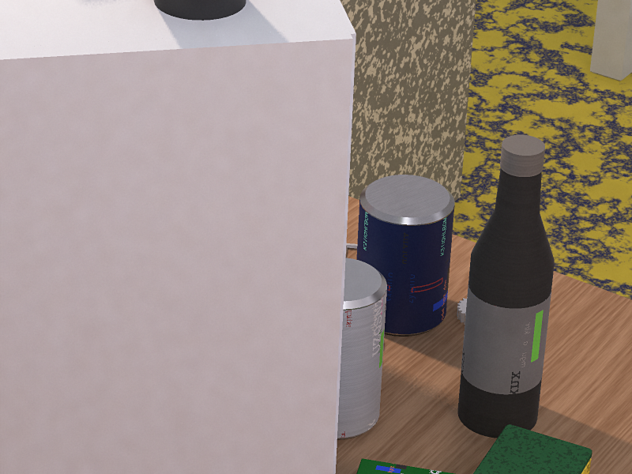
Prompt: Find the depth of the can at (408, 248).
Response: 5.2 feet.

Prompt: The bottle at (508, 300) — depth?
Response: 4.8 feet.

Prompt: Next: depth of the point at (539, 126) minus depth of the point at (258, 43).
Response: 7.7 feet.

Prompt: Please give distance of the bottle at (508, 300) from the can at (408, 248).
Response: 0.5 feet.

Prompt: Which one is more distant from the lens: the point at (201, 107) or the point at (516, 156)?
Response: The point at (516, 156).

